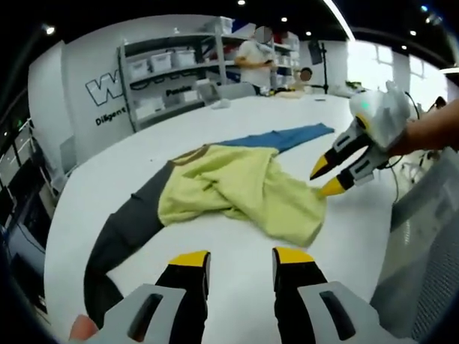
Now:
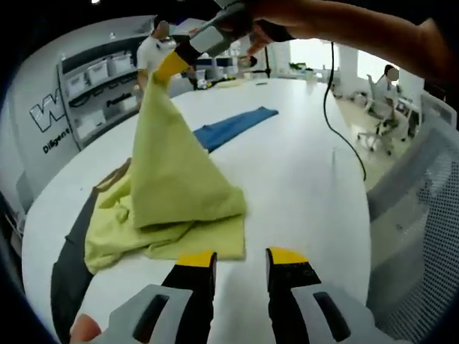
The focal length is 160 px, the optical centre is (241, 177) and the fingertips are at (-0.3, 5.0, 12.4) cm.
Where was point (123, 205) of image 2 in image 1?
[206, 178]
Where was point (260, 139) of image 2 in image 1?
[317, 151]
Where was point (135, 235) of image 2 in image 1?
[218, 200]
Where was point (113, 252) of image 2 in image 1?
[195, 210]
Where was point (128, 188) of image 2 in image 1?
[210, 166]
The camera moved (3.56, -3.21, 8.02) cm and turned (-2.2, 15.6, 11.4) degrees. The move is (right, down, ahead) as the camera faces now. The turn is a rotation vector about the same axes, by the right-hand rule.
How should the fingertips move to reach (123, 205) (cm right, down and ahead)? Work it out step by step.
Same point in image 1: (206, 178)
Lens distortion: too large to triangulate
Depth ≈ 19.9 cm
Right of the camera ≈ -18.6 cm
Down from the camera ≈ 4.5 cm
Offset = (right, down, depth) - fingertips = (-18.6, 4.5, 19.9) - (-0.3, 5.0, 12.4) = (-18.3, -0.5, 7.5) cm
Between the fingers? no
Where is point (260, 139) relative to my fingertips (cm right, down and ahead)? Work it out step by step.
Same point in image 1: (317, 151)
Lens distortion: small
Corrected for the turn = (317, 151) rotated by (2.2, -15.6, -11.4) degrees = (263, 138)
Shift in x = 263 - 260 = 3 px, too small to triangulate
Depth ≈ 34.1 cm
Right of the camera ≈ 4.2 cm
Down from the camera ≈ -8.4 cm
Offset = (right, down, depth) - fingertips = (4.2, -8.4, 34.1) - (-0.3, 5.0, 12.4) = (4.5, -13.4, 21.7) cm
Between the fingers? no
